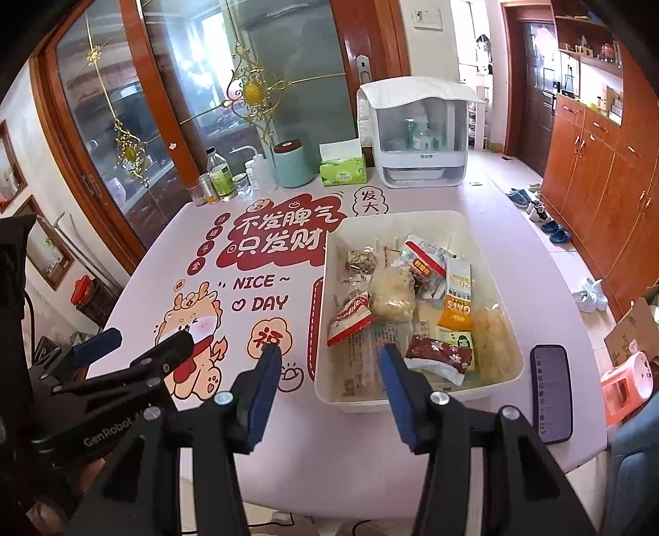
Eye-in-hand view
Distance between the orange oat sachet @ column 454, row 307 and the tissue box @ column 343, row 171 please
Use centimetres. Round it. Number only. 51
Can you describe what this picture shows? Black gripper arms with blue pads reach over a pale pink table with red Chinese lettering and a cartoon animal, where a white bin of packaged snacks sits near a phone, in a home with wooden cabinets and glass doors.
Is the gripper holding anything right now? No, the black jaws with blue pads are open and not holding anything.
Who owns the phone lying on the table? I can't tell who owns the phone from the photo.
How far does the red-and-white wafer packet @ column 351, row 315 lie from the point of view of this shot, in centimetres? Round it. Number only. 33
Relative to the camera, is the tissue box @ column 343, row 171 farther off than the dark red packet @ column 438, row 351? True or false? true
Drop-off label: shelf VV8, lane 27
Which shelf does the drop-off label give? Shelf VV8
